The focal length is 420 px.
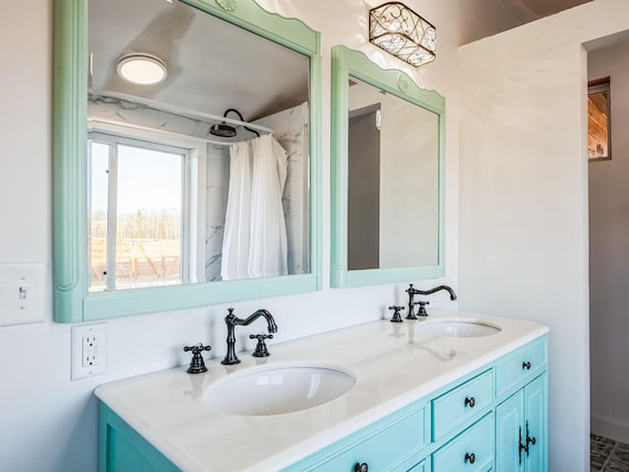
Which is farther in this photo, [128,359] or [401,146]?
[401,146]

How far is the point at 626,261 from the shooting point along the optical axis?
2487mm

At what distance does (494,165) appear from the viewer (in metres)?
2.11

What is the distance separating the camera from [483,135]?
2.16m

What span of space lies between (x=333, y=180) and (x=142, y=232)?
28.5 inches

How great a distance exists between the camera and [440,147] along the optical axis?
2.11 meters

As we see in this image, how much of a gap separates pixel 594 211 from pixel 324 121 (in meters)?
2.02

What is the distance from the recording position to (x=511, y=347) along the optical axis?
1.45 meters

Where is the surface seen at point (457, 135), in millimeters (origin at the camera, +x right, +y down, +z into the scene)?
(770, -543, 2251)

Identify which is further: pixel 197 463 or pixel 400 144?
pixel 400 144

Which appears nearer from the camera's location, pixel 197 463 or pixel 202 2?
pixel 197 463

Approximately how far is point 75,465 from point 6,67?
90 centimetres

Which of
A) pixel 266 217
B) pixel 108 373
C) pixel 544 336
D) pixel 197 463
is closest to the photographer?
pixel 197 463

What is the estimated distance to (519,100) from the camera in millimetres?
2034

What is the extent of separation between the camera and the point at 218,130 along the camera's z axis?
1.28 meters

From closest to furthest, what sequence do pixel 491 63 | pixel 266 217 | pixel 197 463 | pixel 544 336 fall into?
pixel 197 463
pixel 266 217
pixel 544 336
pixel 491 63

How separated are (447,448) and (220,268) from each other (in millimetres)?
814

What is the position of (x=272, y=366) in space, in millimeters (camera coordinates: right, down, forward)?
(-119, 370, 1188)

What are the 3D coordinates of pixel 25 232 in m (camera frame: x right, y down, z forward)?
(-0.63, -0.01, 0.92)

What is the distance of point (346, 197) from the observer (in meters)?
1.59

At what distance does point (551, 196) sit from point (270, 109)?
53.6 inches

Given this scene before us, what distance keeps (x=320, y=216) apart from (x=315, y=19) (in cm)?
72

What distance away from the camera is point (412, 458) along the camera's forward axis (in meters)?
1.03
